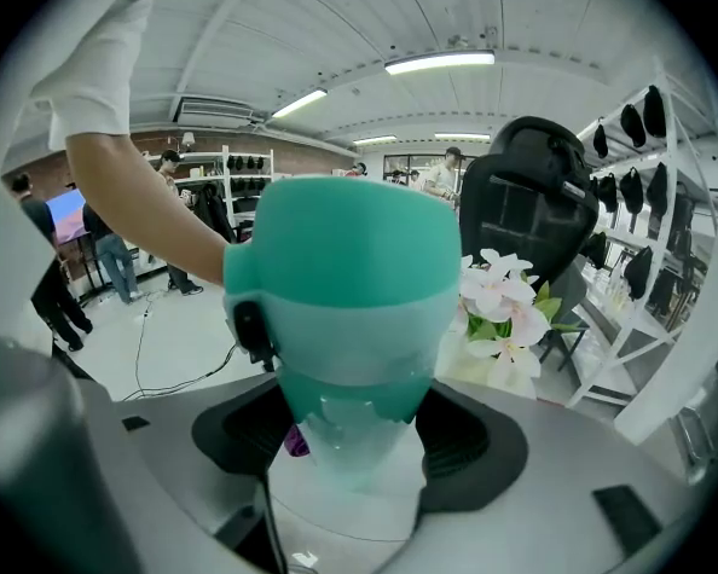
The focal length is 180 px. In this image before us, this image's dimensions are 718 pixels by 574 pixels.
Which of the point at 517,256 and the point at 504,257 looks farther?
the point at 517,256

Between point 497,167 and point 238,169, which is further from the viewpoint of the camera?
point 238,169

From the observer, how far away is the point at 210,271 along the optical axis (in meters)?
0.191

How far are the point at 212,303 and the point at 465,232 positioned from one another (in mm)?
2158

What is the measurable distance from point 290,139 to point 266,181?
158.3 cm

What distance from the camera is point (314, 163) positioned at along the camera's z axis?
4.807 meters

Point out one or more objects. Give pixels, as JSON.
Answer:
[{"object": "container", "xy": [355, 332]}]

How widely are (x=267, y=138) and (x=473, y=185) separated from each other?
5202 millimetres

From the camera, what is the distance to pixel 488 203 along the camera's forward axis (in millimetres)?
341

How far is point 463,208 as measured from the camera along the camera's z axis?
0.367 meters

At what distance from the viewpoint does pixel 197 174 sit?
2312 mm

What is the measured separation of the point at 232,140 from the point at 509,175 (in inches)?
192.19

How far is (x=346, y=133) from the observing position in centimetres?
404.2

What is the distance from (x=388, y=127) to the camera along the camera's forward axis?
3.564 metres

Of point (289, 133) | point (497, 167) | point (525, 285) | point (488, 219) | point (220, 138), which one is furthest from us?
point (289, 133)

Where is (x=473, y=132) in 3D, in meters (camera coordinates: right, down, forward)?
(2.527, -3.386, 2.924)

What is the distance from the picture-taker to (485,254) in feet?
0.672

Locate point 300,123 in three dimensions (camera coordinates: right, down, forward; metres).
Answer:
(-1.444, -4.092, 3.555)
